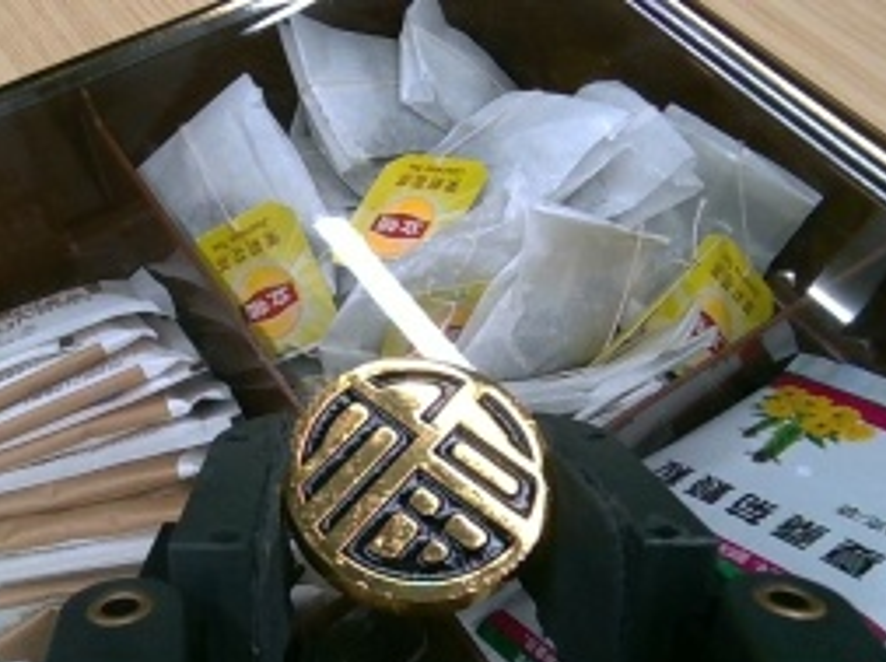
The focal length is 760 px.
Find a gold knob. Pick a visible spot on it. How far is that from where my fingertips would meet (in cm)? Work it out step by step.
Where the fingertips would meet: at (405, 464), depth ≈ 11.2 cm
Gold knob: at (414, 485), depth ≈ 8.9 cm
Ahead = object depth - fingertip depth = 8.9 - 11.2 = -2.3 cm
Right of the fingertips ≈ -0.1 cm
Down from the fingertips ≈ 0.1 cm
Distance = √(ahead² + right² + down²) = √((-2.3)² + (-0.1)² + 0.1²) = 2.3 cm
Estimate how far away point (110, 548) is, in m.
0.126
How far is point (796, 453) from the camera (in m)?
0.145
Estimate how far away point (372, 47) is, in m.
0.188
